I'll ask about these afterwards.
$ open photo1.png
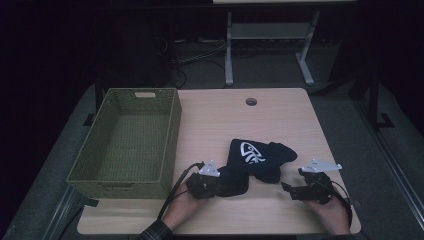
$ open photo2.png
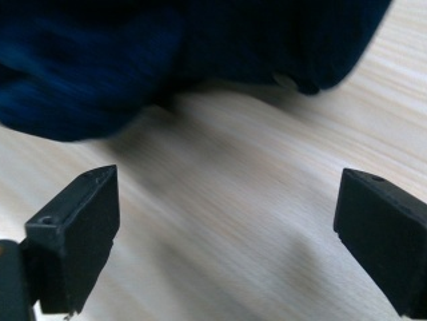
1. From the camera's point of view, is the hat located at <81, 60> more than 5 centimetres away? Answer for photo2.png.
Yes.
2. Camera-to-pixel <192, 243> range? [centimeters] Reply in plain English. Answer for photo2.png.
Pixel <192, 243> sits 12.1 centimetres from the camera.
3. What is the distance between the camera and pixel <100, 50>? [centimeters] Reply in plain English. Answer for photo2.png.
Pixel <100, 50> has a depth from the camera of 8.8 centimetres.
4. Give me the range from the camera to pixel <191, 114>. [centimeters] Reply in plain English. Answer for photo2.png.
Pixel <191, 114> appears at a camera distance of 15.3 centimetres.
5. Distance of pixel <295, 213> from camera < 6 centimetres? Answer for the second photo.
No.
